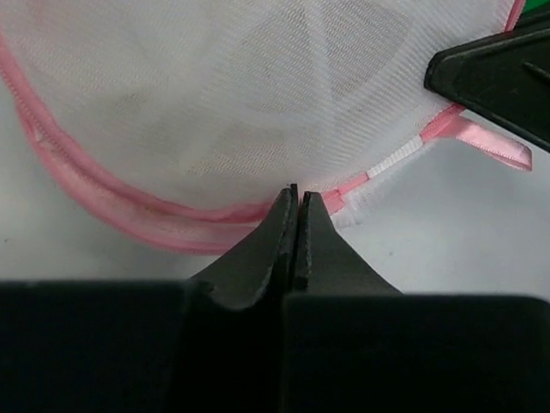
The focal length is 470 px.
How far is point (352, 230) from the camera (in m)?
0.321
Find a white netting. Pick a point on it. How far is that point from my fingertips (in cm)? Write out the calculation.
Where the fingertips would meet: at (302, 199), depth ≈ 14.9 cm
White netting: at (226, 20), depth ≈ 13.3 cm
Ahead = object depth - fingertip depth = 13.3 - 14.9 = -1.6 cm
Right of the fingertips ≈ -2.1 cm
Down from the fingertips ≈ -5.3 cm
Total distance = √(ahead² + right² + down²) = √((-1.6)² + (-2.1)² + (-5.3)²) = 5.9 cm
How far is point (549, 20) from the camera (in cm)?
16.6
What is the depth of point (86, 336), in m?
0.031
